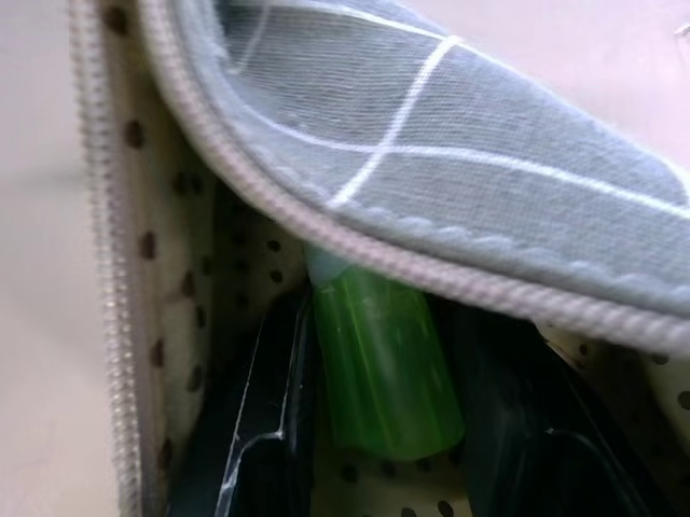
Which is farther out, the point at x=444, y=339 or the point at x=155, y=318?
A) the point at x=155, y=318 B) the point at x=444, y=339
B) the point at x=444, y=339
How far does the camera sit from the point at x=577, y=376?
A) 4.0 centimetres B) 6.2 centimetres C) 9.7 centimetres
B) 6.2 centimetres
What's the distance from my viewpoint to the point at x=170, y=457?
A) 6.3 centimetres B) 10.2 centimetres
A) 6.3 centimetres
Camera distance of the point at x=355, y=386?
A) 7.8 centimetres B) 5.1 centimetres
A) 7.8 centimetres
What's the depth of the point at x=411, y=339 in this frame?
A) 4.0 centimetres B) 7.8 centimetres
B) 7.8 centimetres
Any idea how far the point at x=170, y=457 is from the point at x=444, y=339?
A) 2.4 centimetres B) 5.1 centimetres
B) 5.1 centimetres
